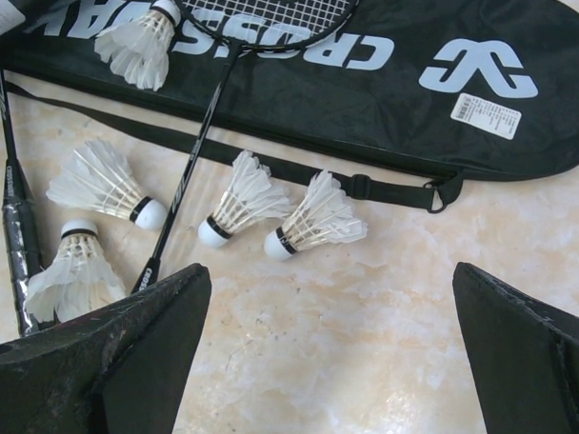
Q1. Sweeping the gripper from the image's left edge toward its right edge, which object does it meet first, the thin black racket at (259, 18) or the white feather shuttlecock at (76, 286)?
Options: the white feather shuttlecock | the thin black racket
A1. the white feather shuttlecock

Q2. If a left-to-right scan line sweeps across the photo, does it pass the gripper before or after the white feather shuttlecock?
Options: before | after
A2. after

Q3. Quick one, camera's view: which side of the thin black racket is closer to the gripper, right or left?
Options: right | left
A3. right

